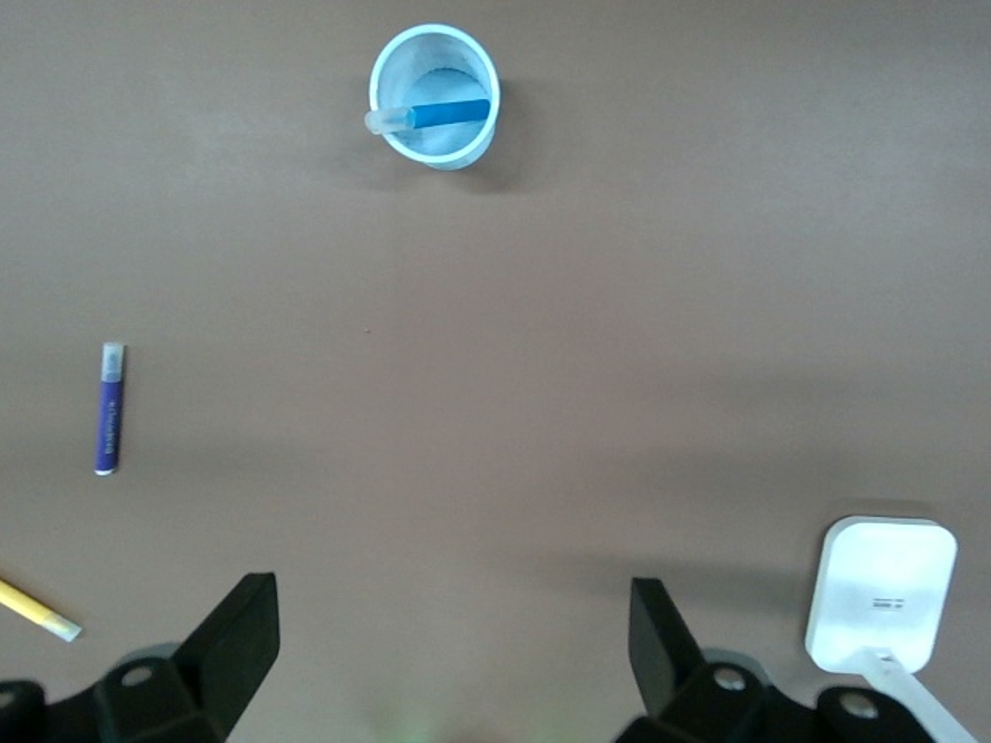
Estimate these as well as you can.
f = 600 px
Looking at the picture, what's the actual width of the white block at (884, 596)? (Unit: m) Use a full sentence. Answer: To fit around the white block at (884, 596), the fingers should spread 0.123 meters.
